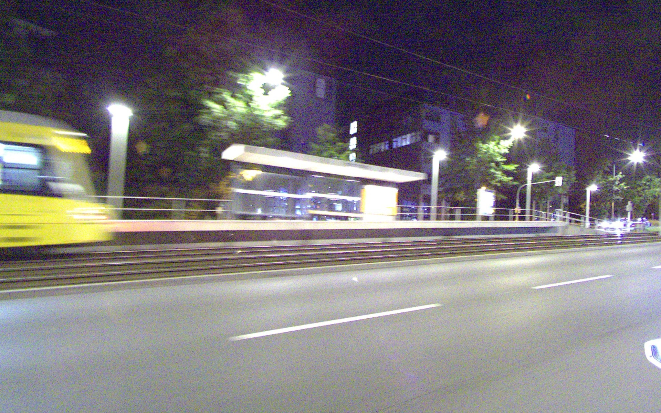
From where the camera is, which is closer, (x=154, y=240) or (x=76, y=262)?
(x=76, y=262)

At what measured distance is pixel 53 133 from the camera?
348 inches

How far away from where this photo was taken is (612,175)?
183ft

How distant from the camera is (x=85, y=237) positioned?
920cm

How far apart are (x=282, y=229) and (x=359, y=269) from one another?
810 centimetres

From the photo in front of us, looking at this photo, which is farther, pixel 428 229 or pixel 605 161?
pixel 605 161

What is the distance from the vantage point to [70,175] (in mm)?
10812

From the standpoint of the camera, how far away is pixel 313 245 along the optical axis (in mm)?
13094

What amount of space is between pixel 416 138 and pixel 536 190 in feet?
62.5

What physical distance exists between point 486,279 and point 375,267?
95.8 inches

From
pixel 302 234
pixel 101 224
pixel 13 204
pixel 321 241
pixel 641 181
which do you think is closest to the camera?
pixel 13 204

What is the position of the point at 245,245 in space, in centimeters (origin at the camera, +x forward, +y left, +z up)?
(1325, 343, -137)

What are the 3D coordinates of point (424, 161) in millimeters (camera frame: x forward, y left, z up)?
(55079, -14841, 7482)

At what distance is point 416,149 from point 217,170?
39856 millimetres

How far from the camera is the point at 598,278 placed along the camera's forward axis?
747 cm

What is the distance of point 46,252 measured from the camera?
10.2m

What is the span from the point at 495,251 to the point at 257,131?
18570mm

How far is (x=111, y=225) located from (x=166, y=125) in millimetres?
15123

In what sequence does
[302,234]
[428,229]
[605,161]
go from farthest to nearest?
1. [605,161]
2. [428,229]
3. [302,234]

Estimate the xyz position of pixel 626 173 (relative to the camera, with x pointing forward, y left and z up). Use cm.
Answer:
(6522, -5640, 655)

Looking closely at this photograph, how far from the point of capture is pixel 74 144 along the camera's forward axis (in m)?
9.13

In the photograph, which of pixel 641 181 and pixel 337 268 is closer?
pixel 337 268

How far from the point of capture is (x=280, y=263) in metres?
8.55
